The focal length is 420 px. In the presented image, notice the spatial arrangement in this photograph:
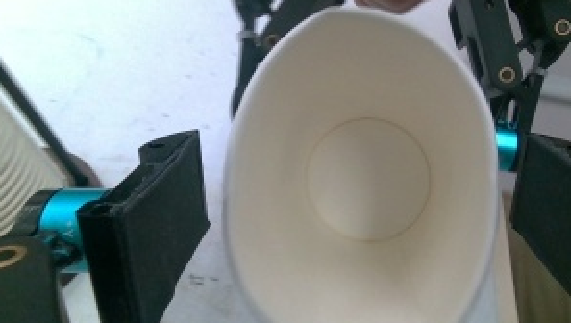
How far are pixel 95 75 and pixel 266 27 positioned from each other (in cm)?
24.2

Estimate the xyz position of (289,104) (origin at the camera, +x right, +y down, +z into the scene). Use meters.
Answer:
(0.001, -0.016, 0.118)

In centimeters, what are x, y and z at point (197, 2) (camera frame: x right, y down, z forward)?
(-8.2, -14.8, 39.5)

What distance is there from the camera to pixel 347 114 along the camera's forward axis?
132 millimetres

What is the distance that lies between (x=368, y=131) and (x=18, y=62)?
0.331m

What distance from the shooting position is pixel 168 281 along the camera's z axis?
85 mm

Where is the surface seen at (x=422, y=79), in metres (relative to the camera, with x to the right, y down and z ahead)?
(0.038, -0.023, 0.112)

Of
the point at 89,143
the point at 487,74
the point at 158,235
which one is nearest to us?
the point at 158,235

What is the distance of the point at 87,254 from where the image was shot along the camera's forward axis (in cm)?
7.2

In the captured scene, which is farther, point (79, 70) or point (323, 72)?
point (79, 70)

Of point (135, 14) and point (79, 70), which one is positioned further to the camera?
point (135, 14)

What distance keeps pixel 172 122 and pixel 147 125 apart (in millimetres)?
17

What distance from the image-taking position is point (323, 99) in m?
0.125

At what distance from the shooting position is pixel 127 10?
1.281ft

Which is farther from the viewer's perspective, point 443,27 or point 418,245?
point 443,27

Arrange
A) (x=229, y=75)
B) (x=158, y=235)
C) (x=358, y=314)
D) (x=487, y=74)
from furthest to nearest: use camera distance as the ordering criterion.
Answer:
(x=229, y=75) > (x=487, y=74) > (x=358, y=314) > (x=158, y=235)

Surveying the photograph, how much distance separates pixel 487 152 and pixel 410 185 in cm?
3.8

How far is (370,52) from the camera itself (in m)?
0.113

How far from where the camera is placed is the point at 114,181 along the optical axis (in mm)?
277

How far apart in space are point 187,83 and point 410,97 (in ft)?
0.788

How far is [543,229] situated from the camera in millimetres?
89

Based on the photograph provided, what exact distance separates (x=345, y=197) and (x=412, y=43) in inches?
2.30

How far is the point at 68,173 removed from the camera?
25.8 cm
